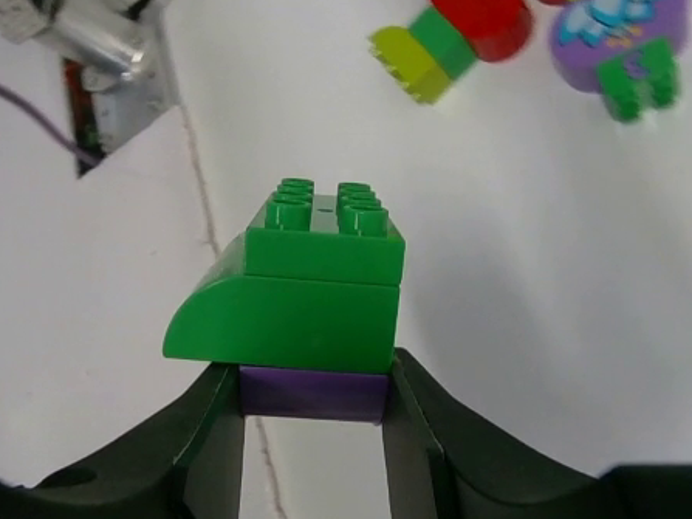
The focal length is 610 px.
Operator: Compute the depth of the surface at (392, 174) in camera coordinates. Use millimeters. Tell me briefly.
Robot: The range from the camera to the surface at (392, 174) is 382 millimeters.
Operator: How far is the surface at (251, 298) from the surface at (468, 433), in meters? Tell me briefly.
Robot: The distance separating the surface at (251, 298) and the surface at (468, 433) is roughly 0.051 meters.
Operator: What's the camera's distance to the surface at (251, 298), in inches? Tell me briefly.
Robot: Relative to the camera, the surface at (251, 298) sits at a depth of 4.8 inches.
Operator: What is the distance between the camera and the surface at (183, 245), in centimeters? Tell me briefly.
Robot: The surface at (183, 245) has a depth from the camera of 45.9 centimeters.
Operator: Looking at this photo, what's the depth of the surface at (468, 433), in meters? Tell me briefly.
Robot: The camera sees the surface at (468, 433) at a depth of 0.092 meters.
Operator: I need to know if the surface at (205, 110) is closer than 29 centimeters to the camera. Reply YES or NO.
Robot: NO
